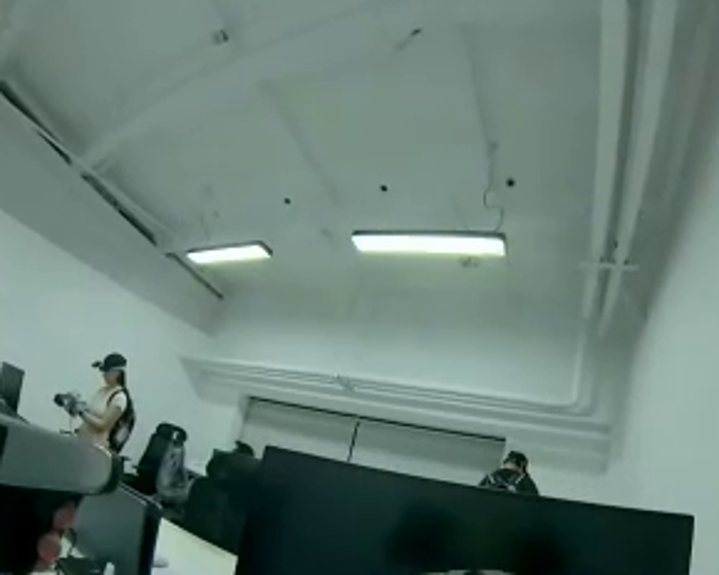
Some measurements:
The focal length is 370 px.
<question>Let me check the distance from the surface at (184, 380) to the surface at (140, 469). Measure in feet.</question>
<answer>I get 5.1 feet.</answer>
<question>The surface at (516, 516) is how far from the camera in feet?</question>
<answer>It's about 1.1 feet away.</answer>
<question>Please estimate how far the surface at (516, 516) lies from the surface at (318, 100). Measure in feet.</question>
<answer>Straight line: 9.8 feet.</answer>
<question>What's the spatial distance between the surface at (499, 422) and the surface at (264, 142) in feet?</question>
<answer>Around 10.6 feet.</answer>
